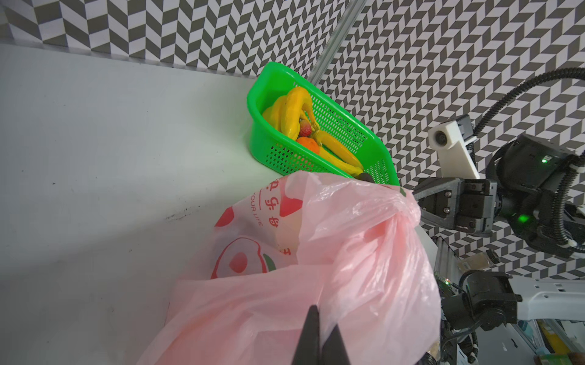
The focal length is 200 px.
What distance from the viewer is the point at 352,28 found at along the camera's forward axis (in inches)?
26.73

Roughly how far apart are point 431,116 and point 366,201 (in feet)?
2.165

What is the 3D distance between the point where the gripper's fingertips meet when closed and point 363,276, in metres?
0.029

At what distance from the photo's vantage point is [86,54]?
1.045 feet

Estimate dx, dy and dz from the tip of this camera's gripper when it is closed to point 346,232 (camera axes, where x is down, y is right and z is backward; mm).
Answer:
(-33, 19, -22)

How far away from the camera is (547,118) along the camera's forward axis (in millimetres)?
507

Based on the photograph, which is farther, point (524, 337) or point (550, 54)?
point (524, 337)

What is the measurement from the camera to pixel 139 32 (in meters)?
0.364

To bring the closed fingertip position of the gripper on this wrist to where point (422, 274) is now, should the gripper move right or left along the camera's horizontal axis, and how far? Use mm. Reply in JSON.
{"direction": "right", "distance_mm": 57}

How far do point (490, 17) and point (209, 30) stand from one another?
2.184 feet

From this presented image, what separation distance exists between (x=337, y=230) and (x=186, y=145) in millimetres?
328

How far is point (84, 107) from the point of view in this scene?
0.277 m

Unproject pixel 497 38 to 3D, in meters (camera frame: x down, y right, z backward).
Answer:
(-0.382, 0.452, -0.512)

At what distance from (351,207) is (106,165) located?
0.315m

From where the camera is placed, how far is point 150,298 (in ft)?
0.694

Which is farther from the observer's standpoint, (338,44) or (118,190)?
(338,44)

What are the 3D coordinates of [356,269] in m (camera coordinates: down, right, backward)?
(0.031, 0.020, -0.098)

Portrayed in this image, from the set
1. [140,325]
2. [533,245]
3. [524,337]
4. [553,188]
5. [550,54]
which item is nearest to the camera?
[140,325]

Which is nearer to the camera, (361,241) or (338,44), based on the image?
(361,241)

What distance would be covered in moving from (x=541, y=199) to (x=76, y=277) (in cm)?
51.3

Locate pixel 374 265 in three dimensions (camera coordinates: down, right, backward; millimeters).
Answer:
(30, 29, -103)

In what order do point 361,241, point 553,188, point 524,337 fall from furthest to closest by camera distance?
point 524,337 → point 553,188 → point 361,241

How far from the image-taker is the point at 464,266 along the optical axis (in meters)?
0.652

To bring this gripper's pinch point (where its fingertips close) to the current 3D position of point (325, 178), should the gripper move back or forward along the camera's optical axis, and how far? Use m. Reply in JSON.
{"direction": "forward", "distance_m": 0.048}

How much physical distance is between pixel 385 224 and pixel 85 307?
268mm

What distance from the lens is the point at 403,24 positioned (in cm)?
60.5

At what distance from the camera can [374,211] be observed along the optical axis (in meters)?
0.119
